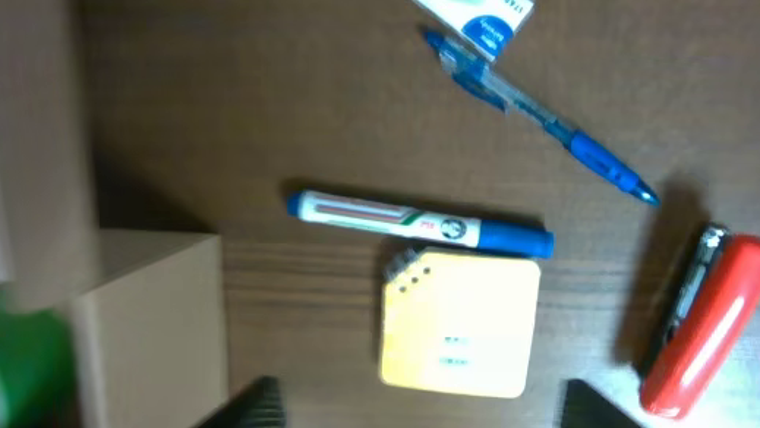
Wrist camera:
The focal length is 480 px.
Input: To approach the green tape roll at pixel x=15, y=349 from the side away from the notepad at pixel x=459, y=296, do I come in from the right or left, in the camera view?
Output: Left
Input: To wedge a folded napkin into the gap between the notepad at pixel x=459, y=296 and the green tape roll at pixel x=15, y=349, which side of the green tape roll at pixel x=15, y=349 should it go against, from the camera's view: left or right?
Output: Right
